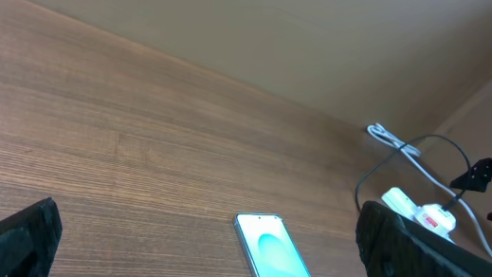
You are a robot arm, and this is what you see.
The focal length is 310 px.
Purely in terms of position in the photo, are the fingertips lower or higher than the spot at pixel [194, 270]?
higher
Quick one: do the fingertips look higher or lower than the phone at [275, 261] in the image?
higher
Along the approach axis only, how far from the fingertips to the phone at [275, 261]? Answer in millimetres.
146
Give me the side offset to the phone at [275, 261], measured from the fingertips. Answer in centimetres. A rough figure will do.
right by 7
